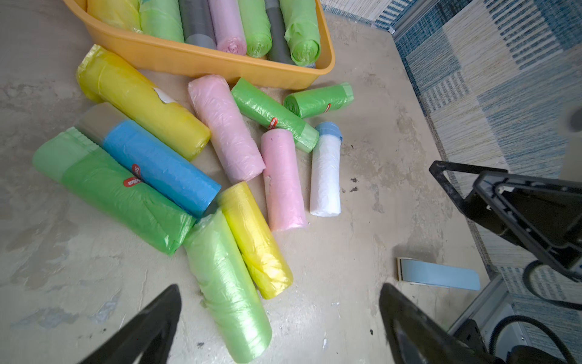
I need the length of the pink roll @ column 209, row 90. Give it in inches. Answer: about 5.3 inches
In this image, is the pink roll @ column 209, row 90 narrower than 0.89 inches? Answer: no
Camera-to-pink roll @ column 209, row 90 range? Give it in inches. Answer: about 10.1 inches
